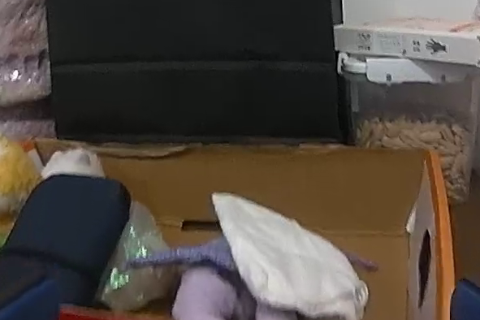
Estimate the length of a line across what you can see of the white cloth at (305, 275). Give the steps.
True span ≈ 7.5 cm
Opposite edges: (225, 237), (365, 303)
Apparent span = √((365 − 225)² + (303 − 237)²) = 155 px
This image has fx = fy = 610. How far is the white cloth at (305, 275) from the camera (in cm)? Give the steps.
Depth = focal length × true span / apparent span = 610 × 7.5 / 155 = 29.5 cm
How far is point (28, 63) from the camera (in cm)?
51.8
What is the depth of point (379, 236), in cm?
43.5
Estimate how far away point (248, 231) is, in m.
0.295
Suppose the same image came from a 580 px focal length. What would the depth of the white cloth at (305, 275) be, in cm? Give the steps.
Depth = focal length × true span / apparent span = 580 × 7.5 / 155 = 28.1 cm
